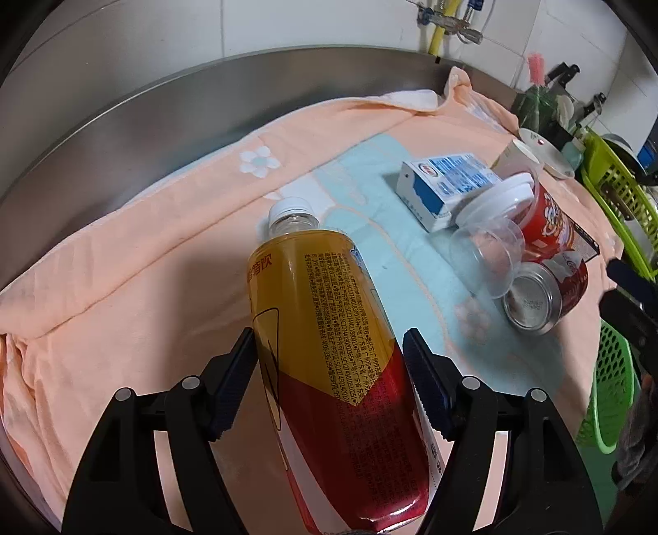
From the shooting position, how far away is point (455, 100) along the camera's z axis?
1.620 feet

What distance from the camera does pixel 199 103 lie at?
18.8 cm

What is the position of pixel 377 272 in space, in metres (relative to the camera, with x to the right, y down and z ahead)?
(0.037, 0.005, 0.199)

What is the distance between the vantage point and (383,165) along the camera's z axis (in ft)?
0.913

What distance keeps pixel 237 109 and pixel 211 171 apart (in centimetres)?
8.1

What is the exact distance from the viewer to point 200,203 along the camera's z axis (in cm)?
19.7

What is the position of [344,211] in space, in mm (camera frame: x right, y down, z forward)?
(12, -50, 230)

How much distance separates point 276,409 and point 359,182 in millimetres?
227

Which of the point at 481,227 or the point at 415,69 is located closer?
the point at 481,227

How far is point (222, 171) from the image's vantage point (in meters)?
0.216

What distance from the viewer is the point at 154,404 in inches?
2.53

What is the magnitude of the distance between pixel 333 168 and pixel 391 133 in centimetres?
13.6

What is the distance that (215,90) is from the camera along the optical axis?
190mm

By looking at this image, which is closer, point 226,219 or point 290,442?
point 290,442

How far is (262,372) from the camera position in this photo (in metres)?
0.099

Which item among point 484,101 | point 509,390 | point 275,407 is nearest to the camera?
point 275,407

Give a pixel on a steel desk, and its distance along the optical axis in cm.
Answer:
[165, 124], 17.5 cm

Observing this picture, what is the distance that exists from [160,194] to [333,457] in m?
0.236

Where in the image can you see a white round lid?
(498, 198)
